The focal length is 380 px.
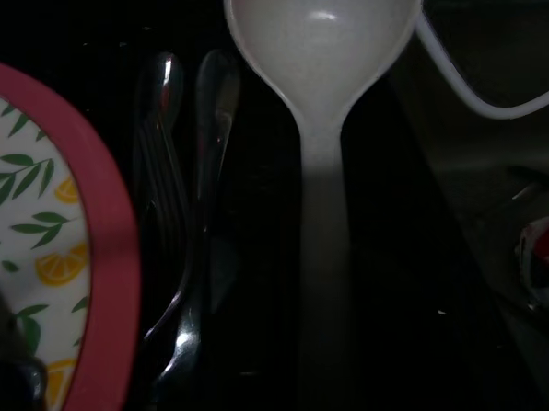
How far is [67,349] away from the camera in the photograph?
0.311 ft

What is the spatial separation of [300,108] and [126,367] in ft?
0.290

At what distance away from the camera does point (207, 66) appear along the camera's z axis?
12.7 cm

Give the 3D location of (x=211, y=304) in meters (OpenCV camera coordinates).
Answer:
(-0.020, 0.031, 0.117)

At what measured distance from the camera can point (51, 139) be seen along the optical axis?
125 mm

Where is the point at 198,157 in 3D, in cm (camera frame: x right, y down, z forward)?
(-2.8, -1.8, 13.8)

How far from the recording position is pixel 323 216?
10.2 centimetres

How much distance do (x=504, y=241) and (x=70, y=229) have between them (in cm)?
39.2

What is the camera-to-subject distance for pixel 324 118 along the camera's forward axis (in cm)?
11.7

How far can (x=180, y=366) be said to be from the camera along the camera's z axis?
108 millimetres

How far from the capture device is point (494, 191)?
385 mm

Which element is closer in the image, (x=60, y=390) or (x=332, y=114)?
(x=60, y=390)

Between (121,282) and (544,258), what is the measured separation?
0.397 metres

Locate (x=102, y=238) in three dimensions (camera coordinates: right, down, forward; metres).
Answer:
(-0.050, 0.010, 0.109)

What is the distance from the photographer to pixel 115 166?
120mm

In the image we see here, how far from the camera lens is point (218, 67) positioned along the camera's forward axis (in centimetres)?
12.6

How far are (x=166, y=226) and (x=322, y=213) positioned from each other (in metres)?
0.053

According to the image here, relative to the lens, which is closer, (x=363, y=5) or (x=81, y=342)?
(x=81, y=342)

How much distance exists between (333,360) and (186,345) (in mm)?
47

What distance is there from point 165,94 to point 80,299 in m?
0.084
